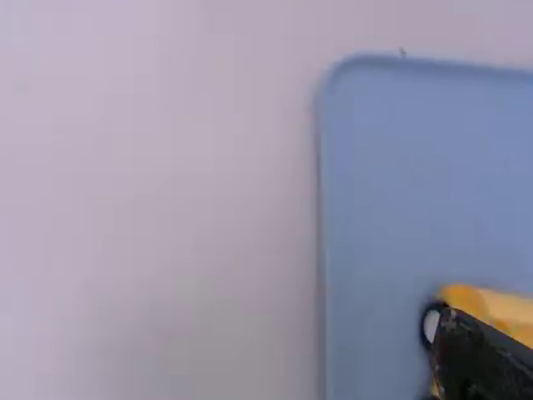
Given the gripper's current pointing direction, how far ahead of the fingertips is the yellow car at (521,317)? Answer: Roughly 10.9 centimetres
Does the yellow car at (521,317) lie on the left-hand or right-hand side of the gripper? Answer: Right
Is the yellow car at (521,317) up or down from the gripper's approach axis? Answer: Down
